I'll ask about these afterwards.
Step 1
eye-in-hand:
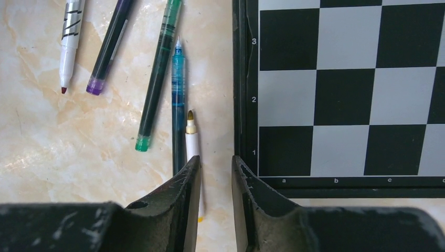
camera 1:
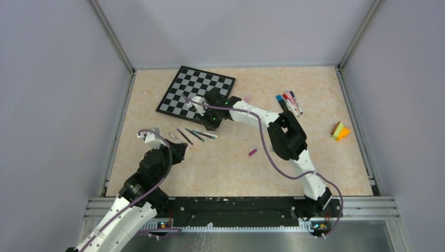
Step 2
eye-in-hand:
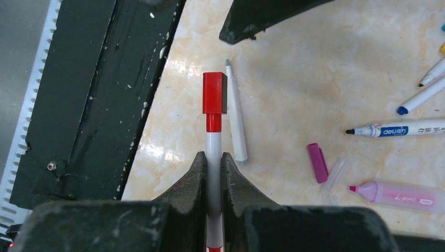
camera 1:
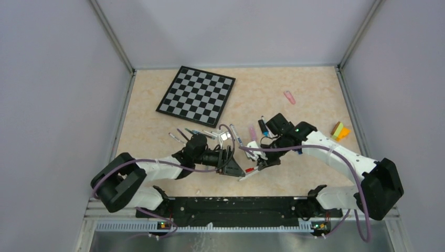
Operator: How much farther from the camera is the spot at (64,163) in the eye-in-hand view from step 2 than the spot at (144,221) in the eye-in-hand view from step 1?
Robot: 20.3 cm
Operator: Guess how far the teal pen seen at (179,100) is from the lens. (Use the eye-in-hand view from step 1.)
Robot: ~16.1 cm
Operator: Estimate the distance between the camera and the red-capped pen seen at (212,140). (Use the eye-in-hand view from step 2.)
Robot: ~12.8 cm
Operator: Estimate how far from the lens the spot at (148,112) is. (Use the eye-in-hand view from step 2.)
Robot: ~24.8 cm
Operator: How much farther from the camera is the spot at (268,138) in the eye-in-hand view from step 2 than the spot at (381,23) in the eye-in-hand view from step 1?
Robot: 11.4 cm
